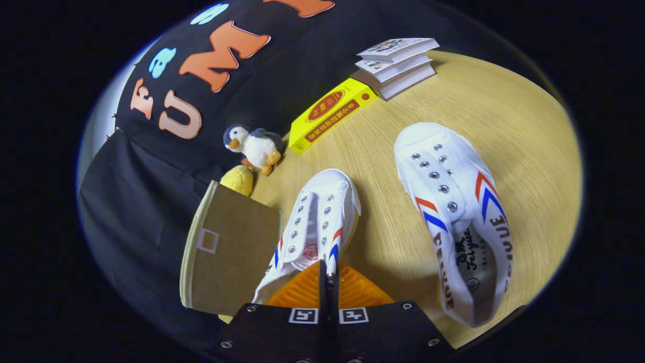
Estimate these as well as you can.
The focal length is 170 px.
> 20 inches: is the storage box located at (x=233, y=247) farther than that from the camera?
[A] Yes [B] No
[B] No
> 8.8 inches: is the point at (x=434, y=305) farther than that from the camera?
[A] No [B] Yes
[A] No
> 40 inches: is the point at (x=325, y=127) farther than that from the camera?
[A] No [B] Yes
[A] No
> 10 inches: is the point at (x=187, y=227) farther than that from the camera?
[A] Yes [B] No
[A] Yes
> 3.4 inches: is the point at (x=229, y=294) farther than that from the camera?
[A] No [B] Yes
[B] Yes
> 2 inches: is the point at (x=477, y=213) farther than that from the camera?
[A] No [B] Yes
[B] Yes
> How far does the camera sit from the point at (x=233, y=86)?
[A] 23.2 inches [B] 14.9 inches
[A] 23.2 inches
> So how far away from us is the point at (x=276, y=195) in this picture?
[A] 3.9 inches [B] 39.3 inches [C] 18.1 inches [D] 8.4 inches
[C] 18.1 inches
